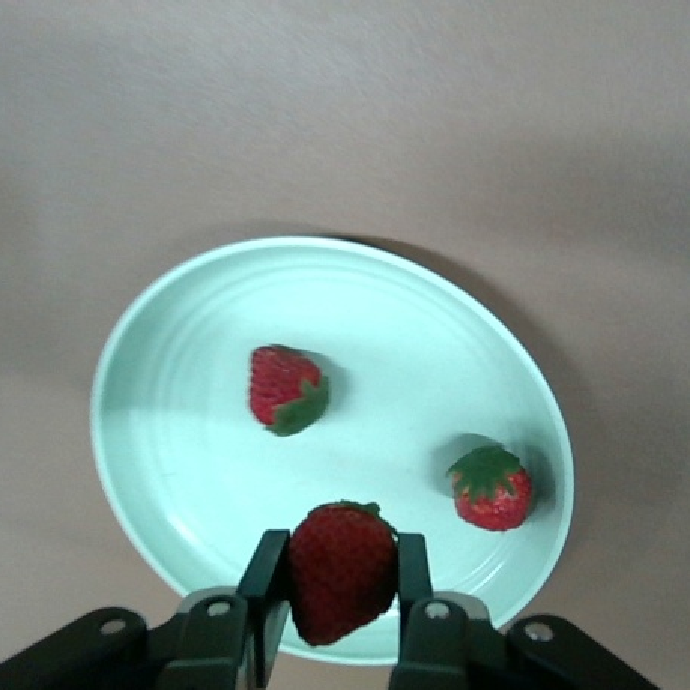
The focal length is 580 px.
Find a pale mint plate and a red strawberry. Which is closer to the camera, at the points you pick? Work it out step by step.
Pale mint plate: at (432, 379), depth ≈ 23.2 cm
Red strawberry: at (341, 549), depth ≈ 14.2 cm
Compare the depths: 14.2 < 23.2
Closer to the camera: red strawberry
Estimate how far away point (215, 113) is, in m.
0.212
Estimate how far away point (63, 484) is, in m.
0.299
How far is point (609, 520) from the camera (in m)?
0.247
